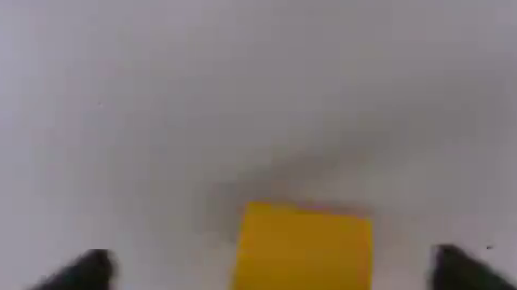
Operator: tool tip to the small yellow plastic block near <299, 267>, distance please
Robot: approx. 0.006 m
